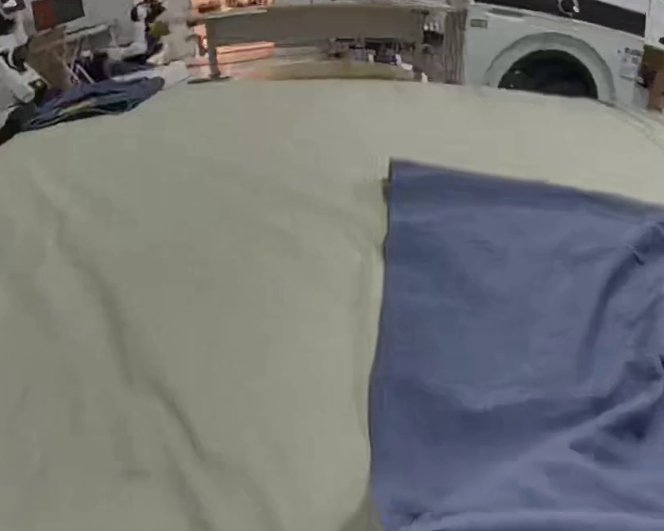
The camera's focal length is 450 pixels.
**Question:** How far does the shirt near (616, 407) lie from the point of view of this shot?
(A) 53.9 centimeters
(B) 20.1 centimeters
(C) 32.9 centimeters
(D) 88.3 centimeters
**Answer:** (B)

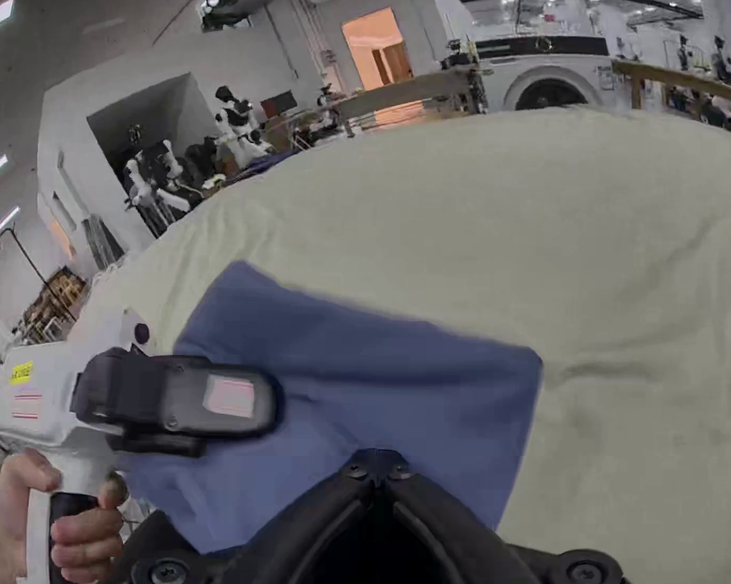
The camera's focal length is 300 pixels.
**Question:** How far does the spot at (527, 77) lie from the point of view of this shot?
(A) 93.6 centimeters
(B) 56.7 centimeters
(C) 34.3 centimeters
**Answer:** (A)

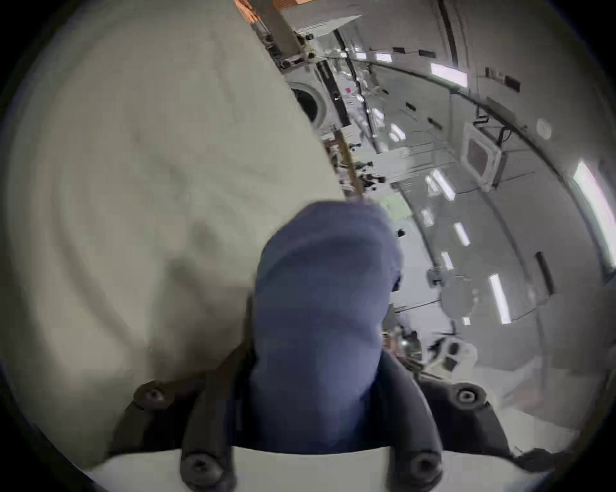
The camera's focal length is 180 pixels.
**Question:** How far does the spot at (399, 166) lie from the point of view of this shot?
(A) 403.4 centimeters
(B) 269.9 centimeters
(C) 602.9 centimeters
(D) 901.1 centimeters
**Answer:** (C)

